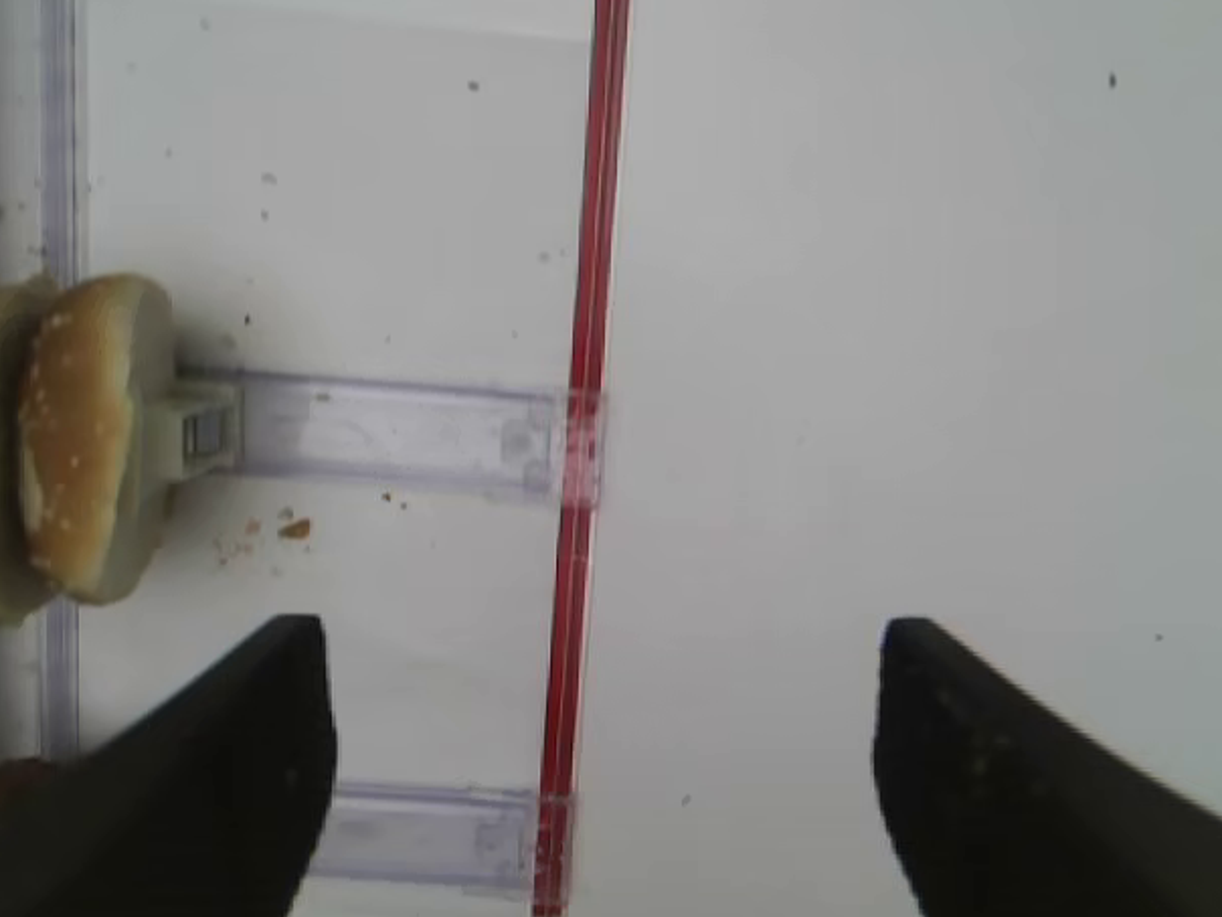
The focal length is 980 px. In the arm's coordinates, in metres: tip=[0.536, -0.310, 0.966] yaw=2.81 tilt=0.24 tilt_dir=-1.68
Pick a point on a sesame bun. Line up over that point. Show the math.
Sesame bun: pixel (1, 588)
Where the gripper would land: (634, 434)
Error right in the picture: about -0.152 m
Error up in the picture: about -0.027 m
Picture right, in the arm's axes = (cos(yaw), sin(yaw)) = (cos(2.81), sin(2.81)) = (-0.946, 0.326)
Picture up, in the arm's axes = (-sin(yaw), cos(yaw)) = (-0.326, -0.946)
Move = error right * picture right + error up * picture up = -0.152 * (-0.946, 0.326) + (-0.027) * (-0.326, -0.946) = (0.153, -0.024) m
Goal = tip + move = (0.536, -0.310) + (0.153, -0.024) = (0.689, -0.334) m
Distance to move = sqrt(0.153^2 + (-0.024)^2) = 0.155 m
Lined up before moving (within 0.02 m)? 0.155 >= 0.02, so no
